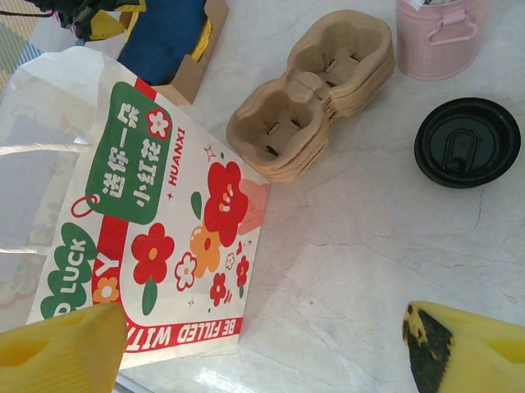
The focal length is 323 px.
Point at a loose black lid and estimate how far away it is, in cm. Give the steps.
Position in the image: (466, 142)
Endpoints: (467, 97), (467, 187)
Size in pixels = 187 - 97 = 90 px
Actual size ≈ 9.1 cm
Depth = focal length · actual size / size in pixels = 323 · 9.1 / 90 = 32.7 cm
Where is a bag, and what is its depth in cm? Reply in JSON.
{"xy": [139, 206], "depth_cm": 23.2}
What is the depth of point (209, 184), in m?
0.308
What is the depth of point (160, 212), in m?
0.251
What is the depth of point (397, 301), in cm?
33.7
